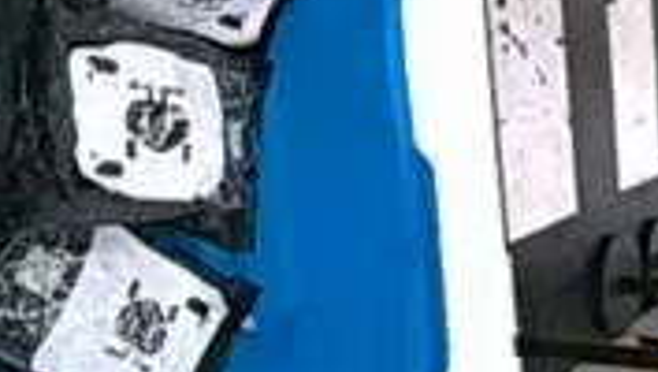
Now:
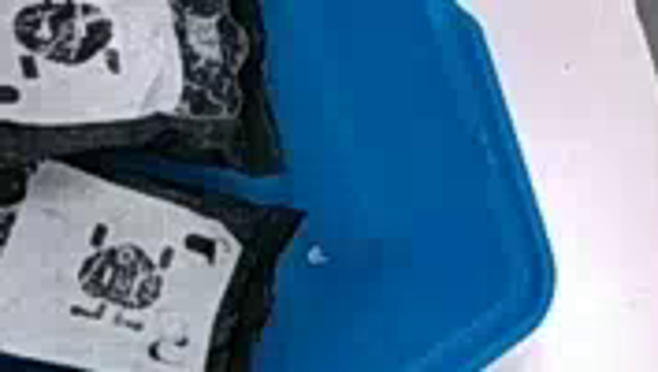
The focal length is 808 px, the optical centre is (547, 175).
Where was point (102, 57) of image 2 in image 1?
[179, 148]
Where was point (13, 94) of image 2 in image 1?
[119, 170]
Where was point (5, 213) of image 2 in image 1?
[76, 262]
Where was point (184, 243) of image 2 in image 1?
[186, 303]
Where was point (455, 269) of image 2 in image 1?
[367, 351]
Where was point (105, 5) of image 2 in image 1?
[188, 107]
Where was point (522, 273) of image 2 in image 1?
[425, 359]
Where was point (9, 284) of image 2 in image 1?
[69, 322]
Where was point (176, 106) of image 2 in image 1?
[210, 192]
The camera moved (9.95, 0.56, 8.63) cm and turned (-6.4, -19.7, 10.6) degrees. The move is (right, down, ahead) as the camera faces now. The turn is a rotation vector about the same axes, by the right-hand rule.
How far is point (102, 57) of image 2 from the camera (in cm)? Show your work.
Match in image 1: (179, 148)
Lens distortion: small
Without the rotation = (179, 148) rotated by (6.4, 19.7, -10.6) degrees = (470, 101)
Disparity in x = 470 - 102 = 368 px
Pixels from centre = 470 - 547 = -77 px
Depth = (focal length × move right - pixels from centre × move ahead) / disparity = (808 × 9.95 - (-77) × 8.63) / 368 = (8039.6 - (-664.51)) / 368 = 8704.11 / 368 = 23.7 cm
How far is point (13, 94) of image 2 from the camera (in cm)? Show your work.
Match in image 1: (119, 170)
Lens distortion: too large to triangulate
Depth ≈ 21.9 cm
